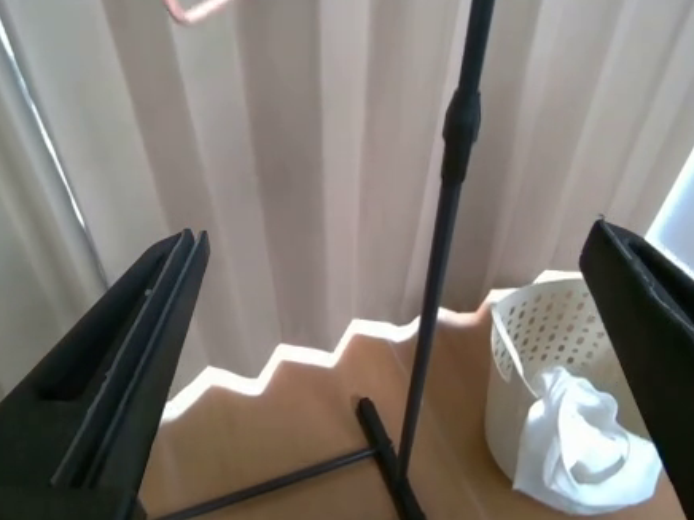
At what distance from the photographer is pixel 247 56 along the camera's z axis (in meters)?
0.81

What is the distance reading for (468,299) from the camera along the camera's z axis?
136.1cm

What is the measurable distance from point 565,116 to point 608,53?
5.41 inches

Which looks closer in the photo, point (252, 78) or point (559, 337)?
point (252, 78)

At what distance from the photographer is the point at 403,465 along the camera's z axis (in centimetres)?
98.6

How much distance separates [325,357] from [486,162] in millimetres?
595

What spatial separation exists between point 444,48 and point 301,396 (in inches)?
31.66

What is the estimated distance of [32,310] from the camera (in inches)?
36.93

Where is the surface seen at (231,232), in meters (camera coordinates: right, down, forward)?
(-0.212, -0.050, 0.965)

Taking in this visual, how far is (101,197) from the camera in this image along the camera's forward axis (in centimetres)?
82.2

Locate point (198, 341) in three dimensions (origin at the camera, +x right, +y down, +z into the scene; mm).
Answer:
(-328, 178, 1157)

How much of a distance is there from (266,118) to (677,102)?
0.94 m

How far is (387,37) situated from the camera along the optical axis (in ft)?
2.86

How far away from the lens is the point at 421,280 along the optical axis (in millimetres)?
1247

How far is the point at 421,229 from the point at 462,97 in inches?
25.74

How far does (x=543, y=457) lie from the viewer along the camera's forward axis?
2.649 ft

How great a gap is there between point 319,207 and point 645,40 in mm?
720

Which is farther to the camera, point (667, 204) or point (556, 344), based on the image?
point (667, 204)

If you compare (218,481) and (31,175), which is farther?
(218,481)

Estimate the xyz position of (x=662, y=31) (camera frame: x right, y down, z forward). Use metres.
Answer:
(0.620, -0.451, 1.016)

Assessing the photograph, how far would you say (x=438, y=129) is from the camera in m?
0.98

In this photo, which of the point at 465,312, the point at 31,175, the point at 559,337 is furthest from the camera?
the point at 465,312

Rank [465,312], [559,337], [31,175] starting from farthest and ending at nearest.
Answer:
[465,312], [559,337], [31,175]
